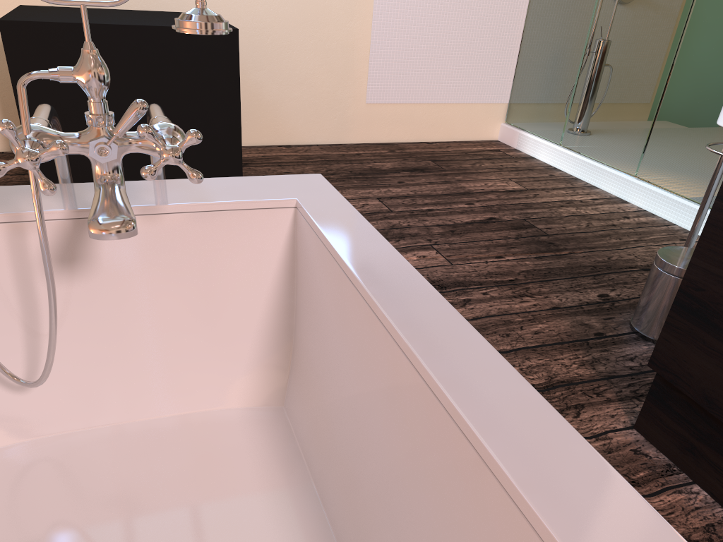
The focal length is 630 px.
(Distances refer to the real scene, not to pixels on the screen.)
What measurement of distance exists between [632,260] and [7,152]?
10.8 ft

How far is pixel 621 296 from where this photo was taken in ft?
7.73

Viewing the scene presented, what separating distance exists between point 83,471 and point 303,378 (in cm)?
38

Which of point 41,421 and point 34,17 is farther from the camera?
point 34,17

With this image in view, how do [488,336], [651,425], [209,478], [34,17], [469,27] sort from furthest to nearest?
[469,27] → [34,17] → [488,336] → [651,425] → [209,478]

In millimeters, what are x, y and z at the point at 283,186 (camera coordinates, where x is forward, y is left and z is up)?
(1144, 143, 200)

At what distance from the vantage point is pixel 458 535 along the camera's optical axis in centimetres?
62

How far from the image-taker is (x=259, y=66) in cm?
375

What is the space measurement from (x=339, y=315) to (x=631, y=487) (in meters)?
0.49

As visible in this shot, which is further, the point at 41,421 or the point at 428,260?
the point at 428,260

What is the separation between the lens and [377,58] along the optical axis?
3.96m

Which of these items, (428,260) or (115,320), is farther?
(428,260)

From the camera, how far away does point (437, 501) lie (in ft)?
2.14

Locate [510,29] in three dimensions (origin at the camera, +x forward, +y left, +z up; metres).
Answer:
(4.16, -0.99, 1.77)

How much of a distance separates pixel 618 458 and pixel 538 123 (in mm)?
3050

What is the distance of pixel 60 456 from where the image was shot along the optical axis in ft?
3.34

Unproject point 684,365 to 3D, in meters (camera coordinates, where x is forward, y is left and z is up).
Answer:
(1.44, -0.74, -0.16)

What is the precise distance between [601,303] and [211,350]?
5.38 ft

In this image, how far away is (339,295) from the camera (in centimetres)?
90

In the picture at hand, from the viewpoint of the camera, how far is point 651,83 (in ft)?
10.6

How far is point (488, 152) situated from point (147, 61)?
7.85 feet

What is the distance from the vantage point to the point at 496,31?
4136mm

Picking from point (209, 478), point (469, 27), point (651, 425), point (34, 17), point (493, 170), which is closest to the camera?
point (209, 478)
